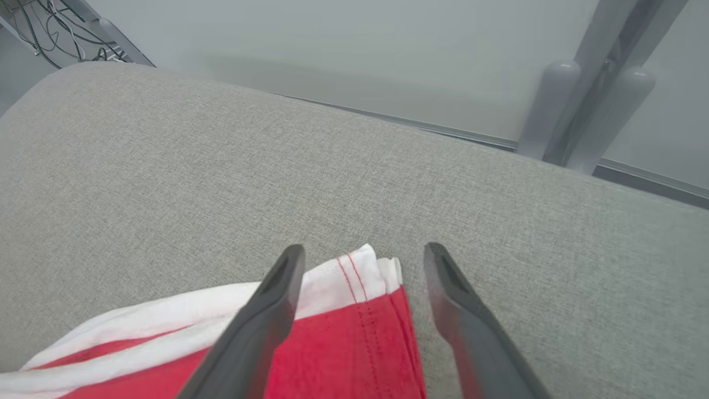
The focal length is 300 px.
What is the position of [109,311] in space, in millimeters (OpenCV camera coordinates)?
(-162, 73, 192)

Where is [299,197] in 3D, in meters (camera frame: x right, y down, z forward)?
(-0.039, -0.001, 0.215)

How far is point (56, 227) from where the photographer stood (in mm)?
240

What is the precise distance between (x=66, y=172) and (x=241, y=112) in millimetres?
175

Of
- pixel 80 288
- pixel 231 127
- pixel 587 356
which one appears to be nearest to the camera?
pixel 587 356

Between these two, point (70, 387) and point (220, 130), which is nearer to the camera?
point (70, 387)

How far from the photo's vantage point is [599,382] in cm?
13.6

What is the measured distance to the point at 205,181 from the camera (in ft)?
0.772

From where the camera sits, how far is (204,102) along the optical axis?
0.289 metres

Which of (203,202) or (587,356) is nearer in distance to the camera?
(587,356)

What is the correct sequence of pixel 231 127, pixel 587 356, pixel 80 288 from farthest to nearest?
pixel 231 127
pixel 80 288
pixel 587 356

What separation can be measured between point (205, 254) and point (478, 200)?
7.31 inches

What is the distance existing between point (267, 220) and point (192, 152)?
10.7 centimetres

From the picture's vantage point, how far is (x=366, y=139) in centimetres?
23.3

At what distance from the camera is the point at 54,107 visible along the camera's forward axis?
344 mm

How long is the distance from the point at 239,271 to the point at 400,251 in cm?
10.3

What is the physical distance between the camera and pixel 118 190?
246mm

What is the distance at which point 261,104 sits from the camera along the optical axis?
0.902 feet

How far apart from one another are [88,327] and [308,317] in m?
0.139

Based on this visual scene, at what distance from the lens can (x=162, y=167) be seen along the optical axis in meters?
0.252

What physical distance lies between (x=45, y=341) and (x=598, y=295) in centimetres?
34.5

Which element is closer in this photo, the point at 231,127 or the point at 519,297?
the point at 519,297

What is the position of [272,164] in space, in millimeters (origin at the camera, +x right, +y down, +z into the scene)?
(-65, -27, 235)
